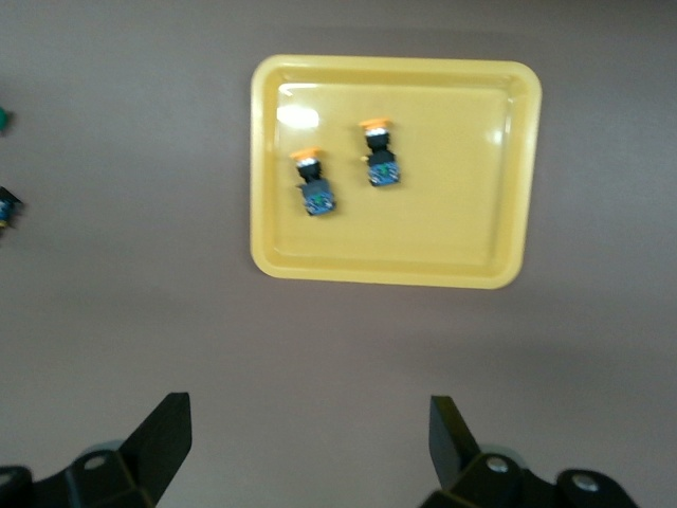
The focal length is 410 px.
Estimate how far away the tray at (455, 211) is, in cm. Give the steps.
True size ≈ 33.9 cm
Edge pixels: (251, 167), (532, 176)
Size in the image = √((532 − 251)² + (176 − 167)²) = 281 px
Distance = focal length × true size ÷ size in the image = 410 × 33.9 ÷ 281 = 49.5 cm
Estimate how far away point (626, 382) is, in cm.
53.9
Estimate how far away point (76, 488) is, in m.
0.097
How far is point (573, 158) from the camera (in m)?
0.496
